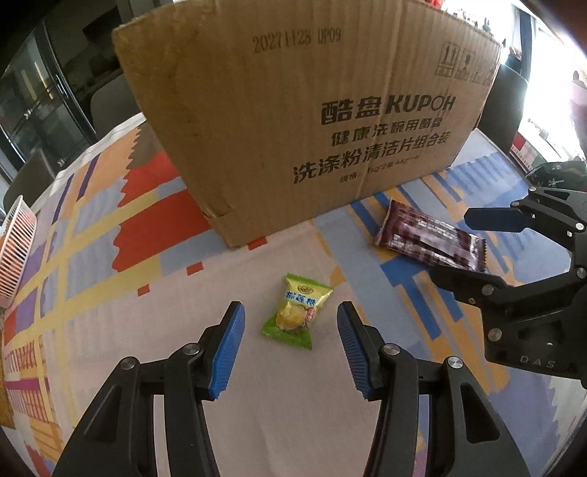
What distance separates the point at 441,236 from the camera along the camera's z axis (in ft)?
0.457

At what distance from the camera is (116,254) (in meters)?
0.171

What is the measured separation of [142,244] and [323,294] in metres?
0.161

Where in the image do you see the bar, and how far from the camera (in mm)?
(429,240), 139 mm

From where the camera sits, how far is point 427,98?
0.295 feet

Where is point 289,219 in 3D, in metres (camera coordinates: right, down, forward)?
(-0.001, -0.020, 0.153)

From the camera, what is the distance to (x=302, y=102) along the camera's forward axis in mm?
77

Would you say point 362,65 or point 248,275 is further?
point 248,275

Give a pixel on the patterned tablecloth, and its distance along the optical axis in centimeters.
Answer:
(109, 238), 18.1 centimeters

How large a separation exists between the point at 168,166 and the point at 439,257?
0.912 feet

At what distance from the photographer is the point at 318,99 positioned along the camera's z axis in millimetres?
77

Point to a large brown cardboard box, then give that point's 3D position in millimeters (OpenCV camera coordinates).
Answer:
(300, 110), at (4, -57, 80)

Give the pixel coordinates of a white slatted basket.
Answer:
(16, 253)

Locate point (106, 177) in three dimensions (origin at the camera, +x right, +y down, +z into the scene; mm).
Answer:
(-273, -107, 239)

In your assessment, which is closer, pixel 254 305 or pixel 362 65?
pixel 362 65

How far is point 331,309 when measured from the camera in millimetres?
134

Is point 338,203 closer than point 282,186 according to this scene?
No

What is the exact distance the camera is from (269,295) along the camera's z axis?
14.1cm

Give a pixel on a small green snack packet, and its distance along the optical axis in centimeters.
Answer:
(296, 312), 12.0 centimeters

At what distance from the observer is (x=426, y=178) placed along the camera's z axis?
0.582ft

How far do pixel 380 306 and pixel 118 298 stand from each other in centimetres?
20.5

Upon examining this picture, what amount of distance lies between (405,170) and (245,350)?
17.3 cm
